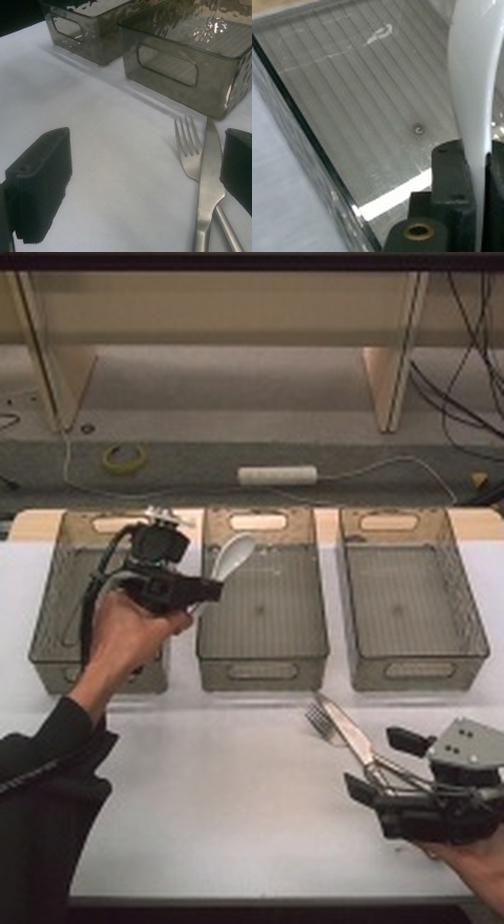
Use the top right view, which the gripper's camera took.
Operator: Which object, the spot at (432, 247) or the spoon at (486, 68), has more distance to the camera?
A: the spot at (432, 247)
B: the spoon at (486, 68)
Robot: B
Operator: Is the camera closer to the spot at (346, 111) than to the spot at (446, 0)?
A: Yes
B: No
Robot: A
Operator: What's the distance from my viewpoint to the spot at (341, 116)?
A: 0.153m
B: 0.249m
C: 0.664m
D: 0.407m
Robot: B
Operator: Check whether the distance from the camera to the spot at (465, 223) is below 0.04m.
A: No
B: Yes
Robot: A
